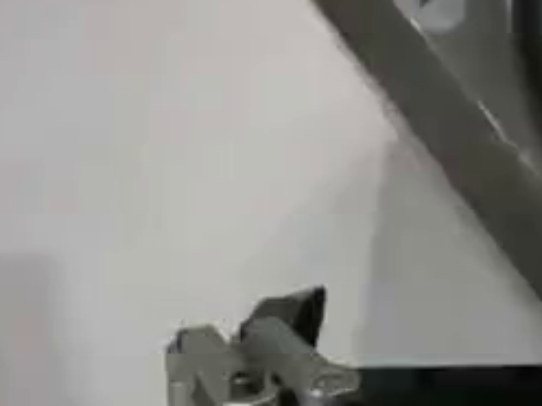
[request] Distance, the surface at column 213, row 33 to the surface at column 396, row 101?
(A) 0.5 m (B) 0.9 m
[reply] B
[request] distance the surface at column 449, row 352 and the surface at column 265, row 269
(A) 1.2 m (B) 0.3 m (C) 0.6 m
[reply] B
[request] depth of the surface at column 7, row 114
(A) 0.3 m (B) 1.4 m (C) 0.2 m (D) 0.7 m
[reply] B
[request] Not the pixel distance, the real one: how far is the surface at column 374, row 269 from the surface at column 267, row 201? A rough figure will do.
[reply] 0.2 m.
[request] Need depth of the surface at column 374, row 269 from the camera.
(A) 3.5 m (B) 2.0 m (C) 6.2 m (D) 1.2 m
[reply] D
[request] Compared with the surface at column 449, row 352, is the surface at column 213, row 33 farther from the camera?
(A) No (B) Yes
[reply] B
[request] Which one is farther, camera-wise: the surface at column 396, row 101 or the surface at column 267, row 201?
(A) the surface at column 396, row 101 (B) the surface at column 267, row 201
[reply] B
